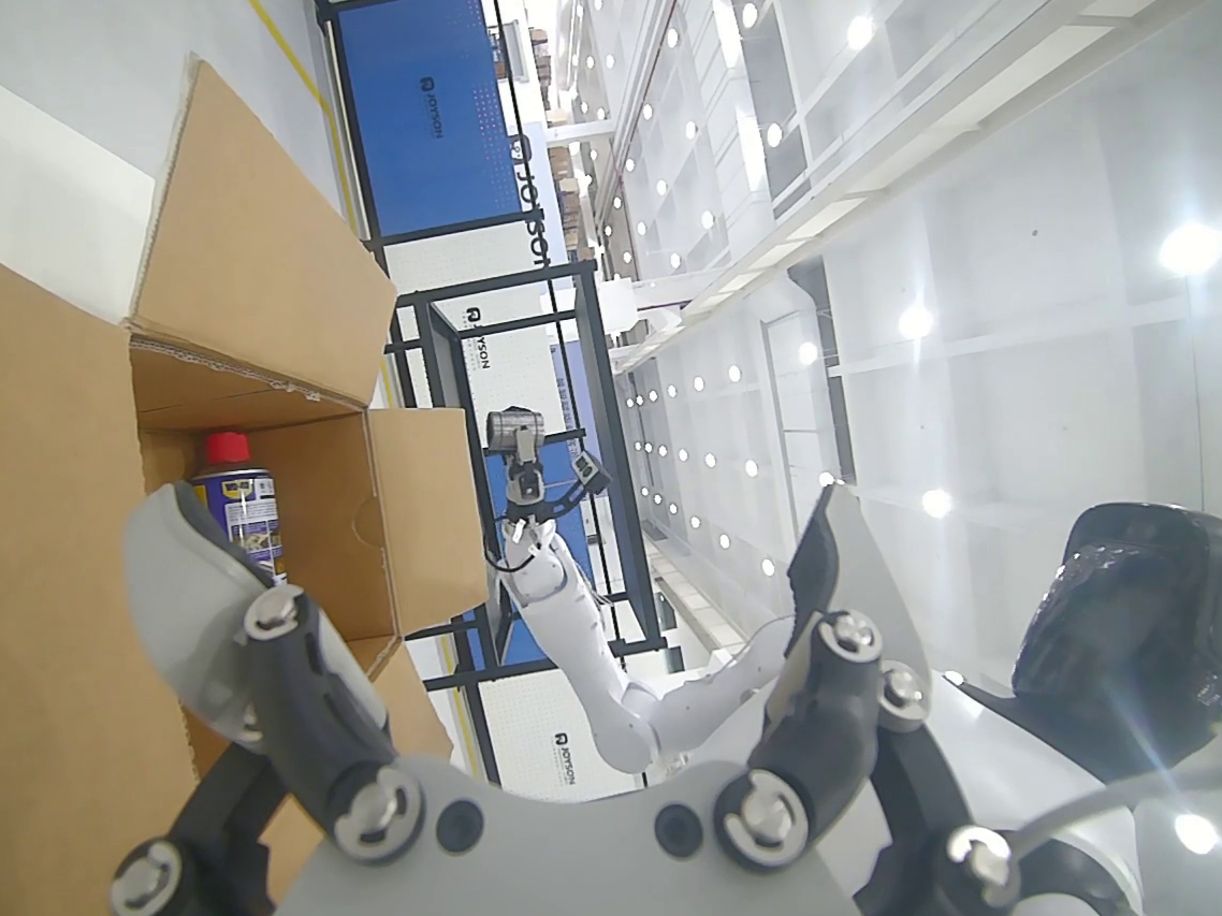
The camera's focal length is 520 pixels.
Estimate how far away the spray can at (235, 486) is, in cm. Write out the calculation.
True size ≈ 12.5 cm
Endpoints: (205, 440), (283, 560)
Apparent size = √((283 − 205)² + (560 − 440)²) = 143 px
Depth = focal length × true size ÷ apparent size = 520 × 12.5 ÷ 143 = 45.5 cm
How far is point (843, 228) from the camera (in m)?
4.348
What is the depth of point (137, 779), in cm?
16.0
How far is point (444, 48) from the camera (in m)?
3.031
